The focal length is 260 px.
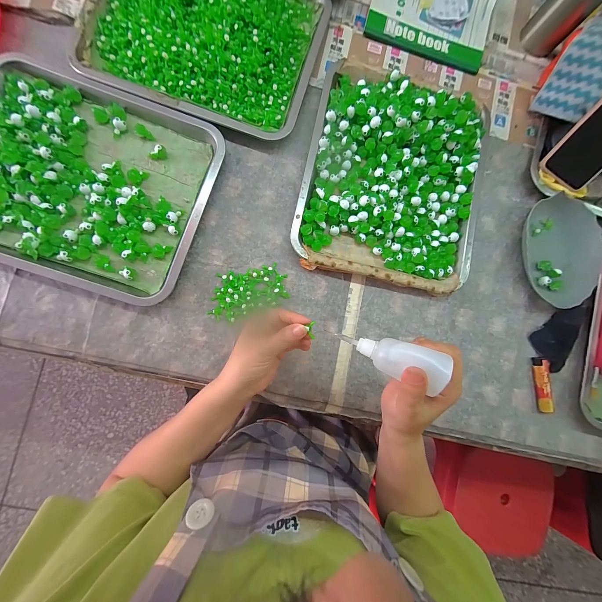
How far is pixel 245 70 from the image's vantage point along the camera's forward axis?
0.354 metres

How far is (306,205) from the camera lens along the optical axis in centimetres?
35.9

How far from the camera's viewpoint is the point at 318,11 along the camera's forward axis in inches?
15.25

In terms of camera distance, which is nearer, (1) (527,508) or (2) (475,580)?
(2) (475,580)

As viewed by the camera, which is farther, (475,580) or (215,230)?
(215,230)

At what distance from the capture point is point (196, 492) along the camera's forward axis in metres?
0.247

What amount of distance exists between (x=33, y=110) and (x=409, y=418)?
0.569 meters

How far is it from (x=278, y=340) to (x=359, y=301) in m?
0.153

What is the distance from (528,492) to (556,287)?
586 mm

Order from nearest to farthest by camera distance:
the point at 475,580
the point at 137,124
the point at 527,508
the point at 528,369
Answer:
1. the point at 475,580
2. the point at 137,124
3. the point at 528,369
4. the point at 527,508

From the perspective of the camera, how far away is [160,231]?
0.355m

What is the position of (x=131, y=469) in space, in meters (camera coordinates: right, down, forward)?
(-0.197, 0.195, 0.301)

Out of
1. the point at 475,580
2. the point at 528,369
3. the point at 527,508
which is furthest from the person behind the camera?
the point at 527,508

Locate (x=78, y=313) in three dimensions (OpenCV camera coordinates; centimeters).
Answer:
(-28.9, 1.6, 33.6)

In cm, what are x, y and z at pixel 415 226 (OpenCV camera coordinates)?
(16.9, -10.9, 38.0)

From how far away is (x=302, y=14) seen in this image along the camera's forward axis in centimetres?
38.8

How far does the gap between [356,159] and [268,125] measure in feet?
0.444

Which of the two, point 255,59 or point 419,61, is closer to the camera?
point 255,59

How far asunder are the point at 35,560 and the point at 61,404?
3.363ft

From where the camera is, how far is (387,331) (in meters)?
0.376

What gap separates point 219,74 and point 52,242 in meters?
0.312

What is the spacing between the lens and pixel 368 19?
398 millimetres

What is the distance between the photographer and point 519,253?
398mm
